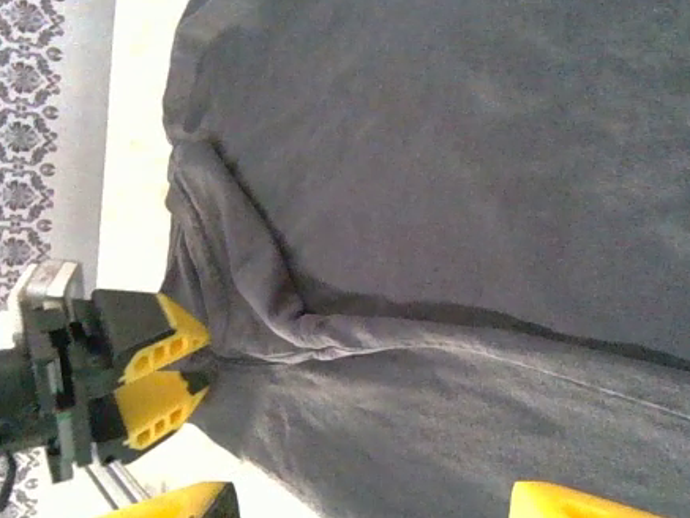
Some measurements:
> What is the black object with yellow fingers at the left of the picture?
It is a robotic gripper.
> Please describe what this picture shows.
A piece of dark grey fabric, partly folded, lies on a pale surface while a black and yellow robotic gripper reaches its edge from the left and two yellow tips appear at the bottom.
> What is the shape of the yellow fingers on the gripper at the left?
They are wedge-shaped and taper towards their tips.
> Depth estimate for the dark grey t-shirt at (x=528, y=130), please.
~24.5 cm
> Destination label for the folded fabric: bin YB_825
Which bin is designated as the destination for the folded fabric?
The designated destination is bin YB_825.
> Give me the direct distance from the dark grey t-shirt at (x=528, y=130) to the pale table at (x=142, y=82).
~43.0 cm
